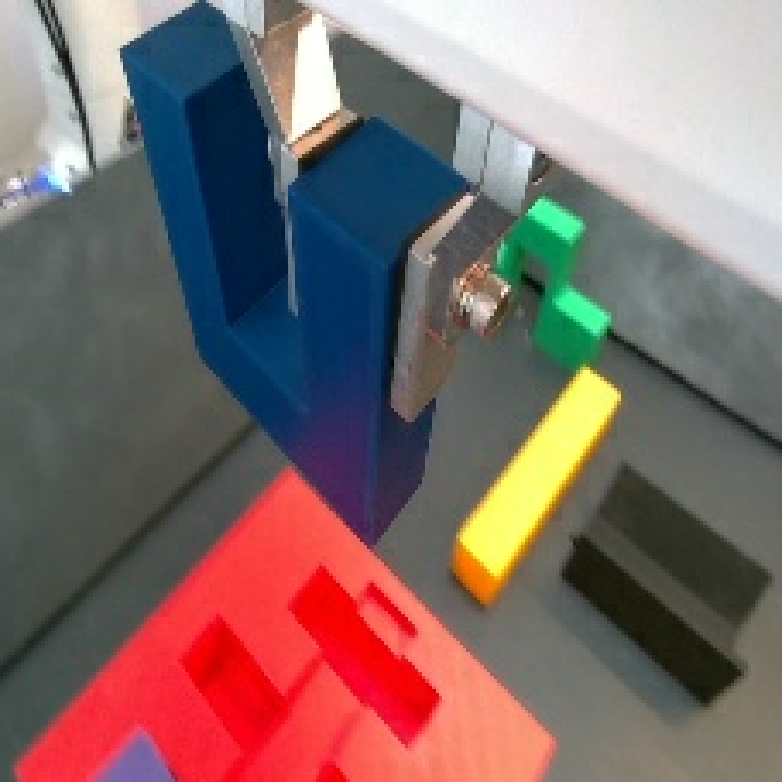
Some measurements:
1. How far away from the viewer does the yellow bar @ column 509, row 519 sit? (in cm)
about 41.8 cm
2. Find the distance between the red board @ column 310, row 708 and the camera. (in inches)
about 13.4 in
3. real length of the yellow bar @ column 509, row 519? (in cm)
about 20.1 cm
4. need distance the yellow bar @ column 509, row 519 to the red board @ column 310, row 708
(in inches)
about 7.4 in
